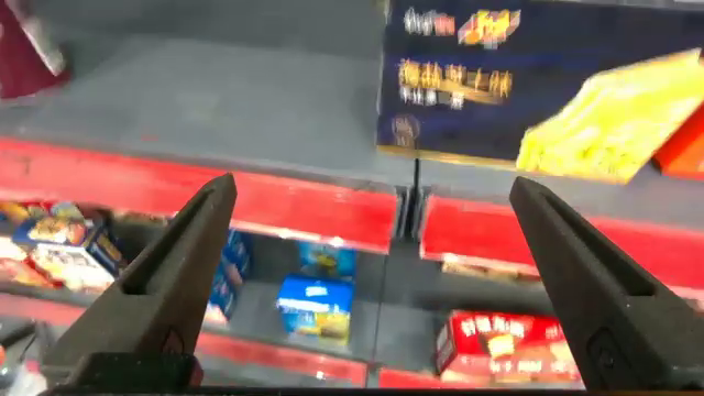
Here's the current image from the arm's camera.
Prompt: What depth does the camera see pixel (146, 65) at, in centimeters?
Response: Around 29.9 centimeters

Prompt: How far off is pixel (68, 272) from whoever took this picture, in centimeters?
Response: Around 53.6 centimeters

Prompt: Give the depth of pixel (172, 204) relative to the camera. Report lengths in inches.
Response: Around 9.8 inches

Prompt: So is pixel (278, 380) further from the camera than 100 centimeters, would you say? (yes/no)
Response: No

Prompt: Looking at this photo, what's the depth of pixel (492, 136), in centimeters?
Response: Around 20.9 centimeters

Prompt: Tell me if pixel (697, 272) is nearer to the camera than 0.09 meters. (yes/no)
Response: No

